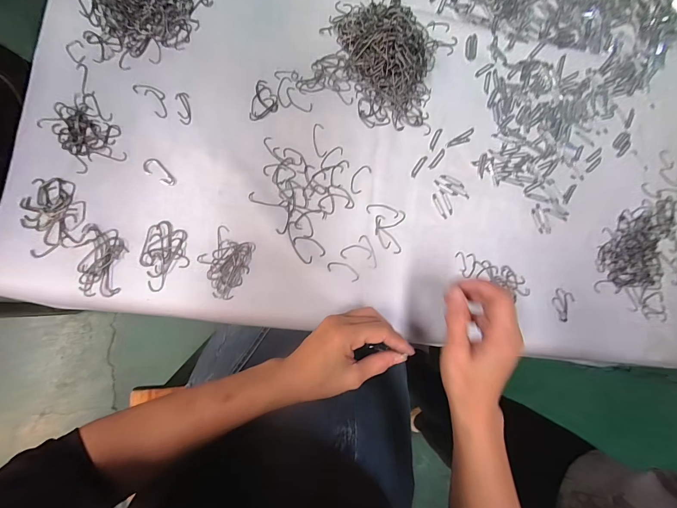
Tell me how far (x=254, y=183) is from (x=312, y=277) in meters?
0.127

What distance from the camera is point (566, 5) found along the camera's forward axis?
0.470 meters

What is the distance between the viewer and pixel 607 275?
432mm

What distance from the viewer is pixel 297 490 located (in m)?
0.383

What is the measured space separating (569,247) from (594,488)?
0.299 meters

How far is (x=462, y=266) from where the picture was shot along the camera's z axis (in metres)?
0.399

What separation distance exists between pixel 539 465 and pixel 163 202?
71.6 cm

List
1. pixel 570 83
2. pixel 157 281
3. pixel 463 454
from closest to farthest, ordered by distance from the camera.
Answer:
pixel 463 454, pixel 157 281, pixel 570 83

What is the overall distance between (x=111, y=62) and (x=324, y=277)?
33.9 cm

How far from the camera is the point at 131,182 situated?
1.110 feet

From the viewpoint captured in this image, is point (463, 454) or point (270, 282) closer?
point (463, 454)

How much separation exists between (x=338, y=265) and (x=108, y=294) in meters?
0.245

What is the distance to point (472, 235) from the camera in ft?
1.333

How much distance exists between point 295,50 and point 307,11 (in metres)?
0.055

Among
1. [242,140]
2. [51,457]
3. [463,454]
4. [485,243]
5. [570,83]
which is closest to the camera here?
[51,457]

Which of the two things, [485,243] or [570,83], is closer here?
[485,243]

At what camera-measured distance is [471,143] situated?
0.420m

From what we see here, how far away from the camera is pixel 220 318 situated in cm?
33.7

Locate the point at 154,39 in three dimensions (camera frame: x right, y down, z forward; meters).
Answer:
(-0.211, -0.246, 0.361)

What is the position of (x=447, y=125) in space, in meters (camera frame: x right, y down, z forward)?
(0.139, -0.165, 0.416)

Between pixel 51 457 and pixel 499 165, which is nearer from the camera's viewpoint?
pixel 51 457

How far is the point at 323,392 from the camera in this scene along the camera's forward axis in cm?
28.2

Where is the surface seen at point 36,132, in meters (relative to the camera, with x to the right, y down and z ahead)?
(-0.317, -0.127, 0.324)
